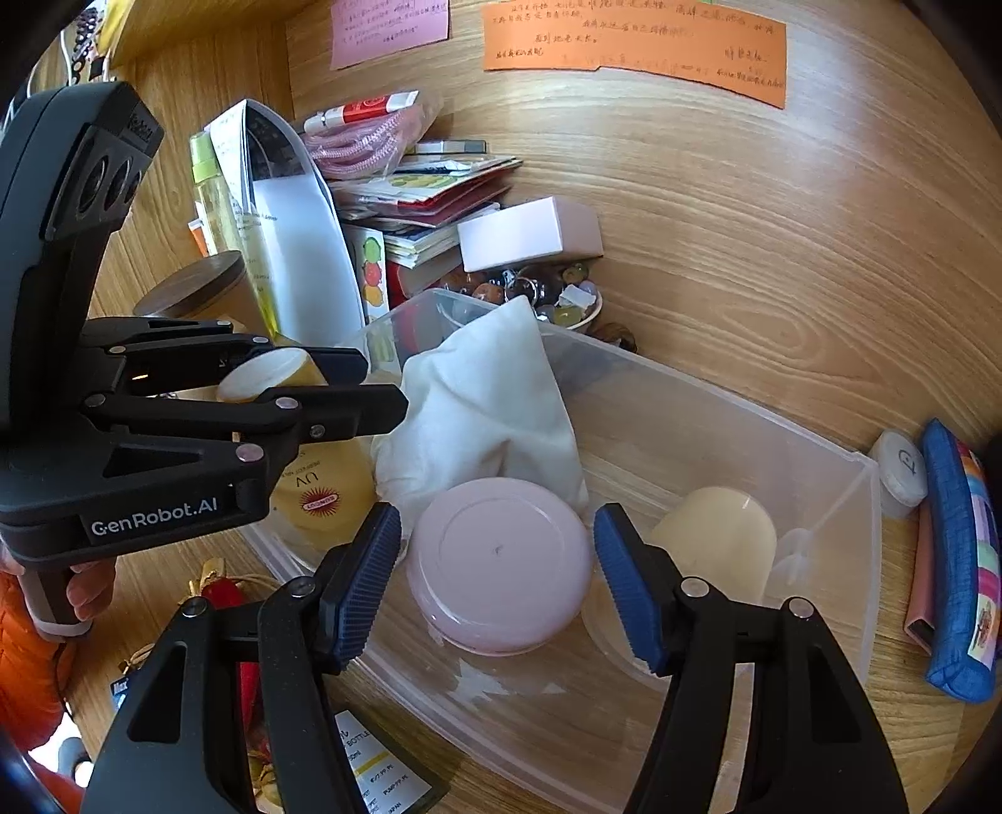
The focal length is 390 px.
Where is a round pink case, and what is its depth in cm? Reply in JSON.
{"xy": [499, 558], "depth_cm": 11.4}
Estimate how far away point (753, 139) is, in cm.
14.6
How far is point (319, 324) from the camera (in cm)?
28.7
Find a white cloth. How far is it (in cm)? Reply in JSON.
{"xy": [488, 414], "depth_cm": 16.2}
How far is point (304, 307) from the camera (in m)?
0.28
